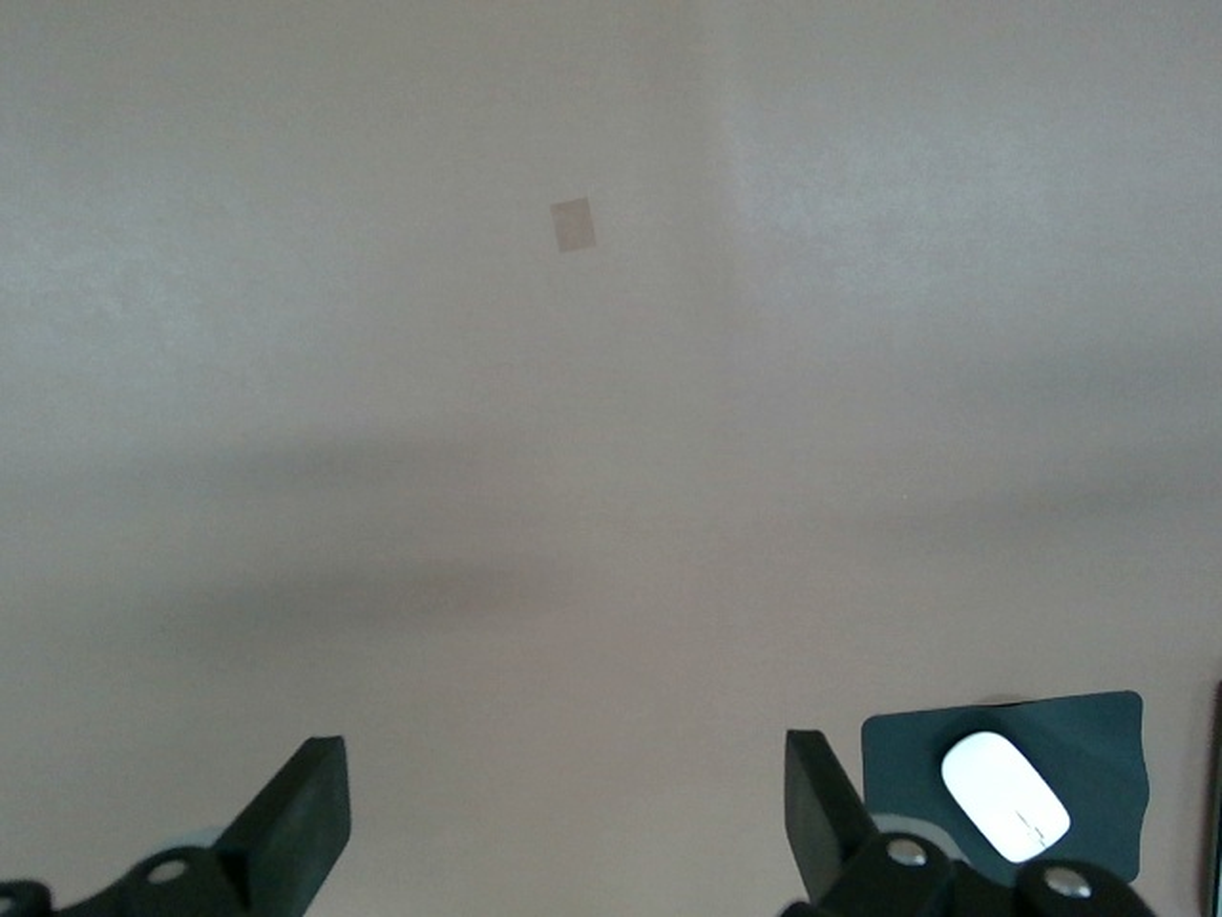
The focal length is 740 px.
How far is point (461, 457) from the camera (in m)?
0.484
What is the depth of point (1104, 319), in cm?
47.7
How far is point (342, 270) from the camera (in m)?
0.460
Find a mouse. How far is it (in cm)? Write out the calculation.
Location: (1007, 795)
Endpoints: (960, 742), (1047, 848)
Size in the image = sqrt((1047 - 960)^2 + (848 - 742)^2) = 137 px
Real size: about 10.0 cm
Distance from the camera = focal length * real size / size in the image = 740 * 10.0 / 137 = 54.0 cm
